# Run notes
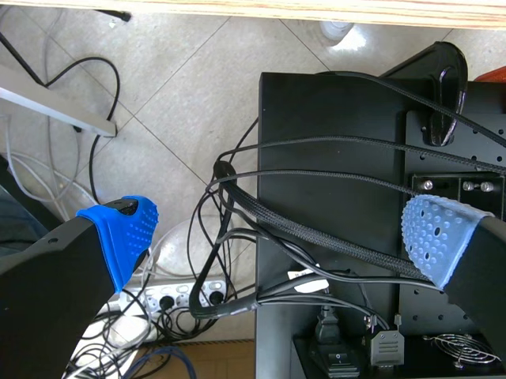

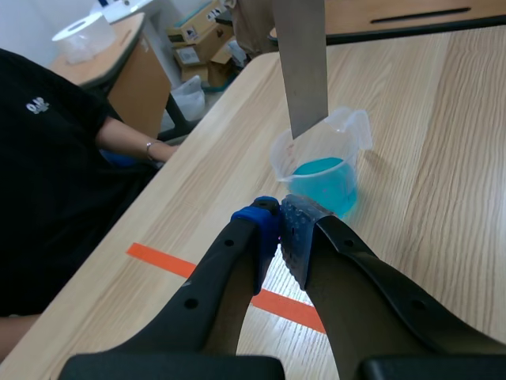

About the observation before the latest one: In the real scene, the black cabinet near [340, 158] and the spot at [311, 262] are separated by 4.6 in, point to point.
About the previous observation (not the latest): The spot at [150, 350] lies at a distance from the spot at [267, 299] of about 25.0 in.
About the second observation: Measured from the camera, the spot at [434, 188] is 13.4 in away.
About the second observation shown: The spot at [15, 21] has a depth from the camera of 78.4 in.
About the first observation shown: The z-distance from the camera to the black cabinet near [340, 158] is 13.2 in.
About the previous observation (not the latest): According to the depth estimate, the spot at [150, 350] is 31.8 in from the camera.
